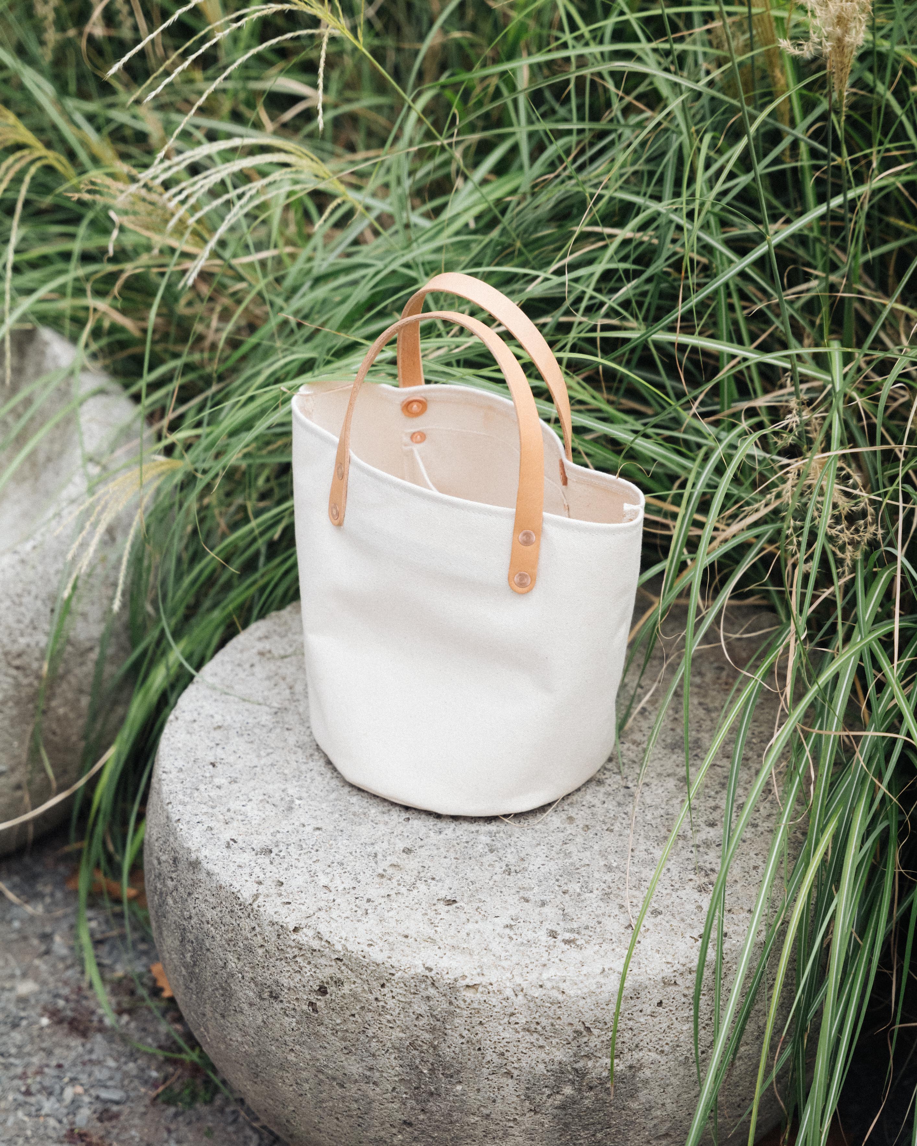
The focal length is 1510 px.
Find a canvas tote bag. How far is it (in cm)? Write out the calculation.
Location: (458, 576)
Endpoints: (425, 288), (490, 815)
Size in pixels = sqrt((490 - 425)^2 + (815 - 288)^2) = 531 px
Physical size ≈ 34.8 cm
Depth = focal length * physical size / size in pixels = 1510 * 34.8 / 531 = 99.0 cm
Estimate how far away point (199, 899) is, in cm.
97.3
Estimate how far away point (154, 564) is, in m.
1.305
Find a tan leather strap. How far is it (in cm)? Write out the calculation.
Location: (527, 446)
Endpoints: (383, 331), (537, 574)
Size in pixels = sqrt((537 - 383)^2 + (574 - 331)^2) = 288 px
Physical size ≈ 17.6 cm
Depth = focal length * physical size / size in pixels = 1510 * 17.6 / 288 = 92.3 cm
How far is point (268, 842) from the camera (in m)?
0.987
